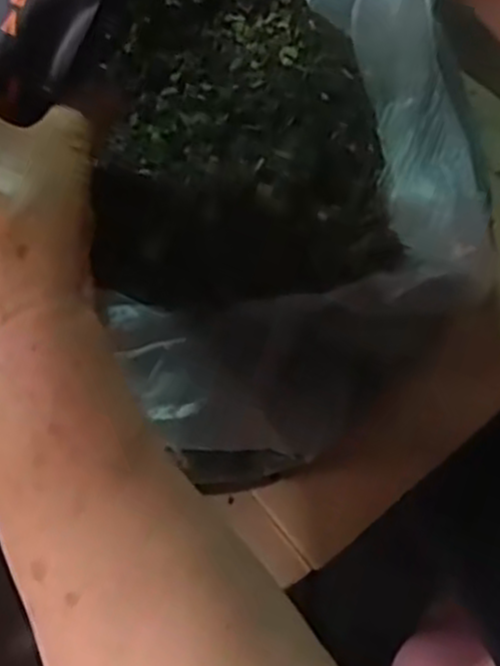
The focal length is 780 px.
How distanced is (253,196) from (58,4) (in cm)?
10.8

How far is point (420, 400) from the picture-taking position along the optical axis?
0.380m

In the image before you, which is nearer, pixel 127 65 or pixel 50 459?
pixel 50 459

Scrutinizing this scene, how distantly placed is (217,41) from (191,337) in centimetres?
18.5

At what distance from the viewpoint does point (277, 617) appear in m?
0.234

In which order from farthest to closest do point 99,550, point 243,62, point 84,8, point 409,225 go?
point 243,62 > point 409,225 > point 84,8 > point 99,550

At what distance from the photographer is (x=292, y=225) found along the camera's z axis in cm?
32.9

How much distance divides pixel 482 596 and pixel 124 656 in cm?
39.5

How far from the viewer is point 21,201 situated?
8.89 inches

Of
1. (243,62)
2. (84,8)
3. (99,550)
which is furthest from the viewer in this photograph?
(243,62)

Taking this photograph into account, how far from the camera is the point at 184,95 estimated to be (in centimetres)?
40.6

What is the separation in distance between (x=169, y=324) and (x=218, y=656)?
5.00 inches

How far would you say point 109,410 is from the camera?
0.734 feet

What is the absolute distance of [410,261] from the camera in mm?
347

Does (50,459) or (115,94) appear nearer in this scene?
(50,459)

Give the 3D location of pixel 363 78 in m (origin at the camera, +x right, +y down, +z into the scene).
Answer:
(0.058, -0.131, 0.394)

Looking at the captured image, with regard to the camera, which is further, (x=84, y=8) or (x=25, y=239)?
(x=84, y=8)

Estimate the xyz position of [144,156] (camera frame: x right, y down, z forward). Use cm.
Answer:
(-4.6, -7.7, 33.6)

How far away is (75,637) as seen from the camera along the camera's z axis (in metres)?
0.209

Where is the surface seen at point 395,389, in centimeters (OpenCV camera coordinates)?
(7.1, 2.7, 38.1)

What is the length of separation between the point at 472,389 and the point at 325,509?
0.095 meters

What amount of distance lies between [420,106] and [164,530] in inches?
9.63

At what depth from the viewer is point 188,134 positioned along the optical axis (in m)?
0.361
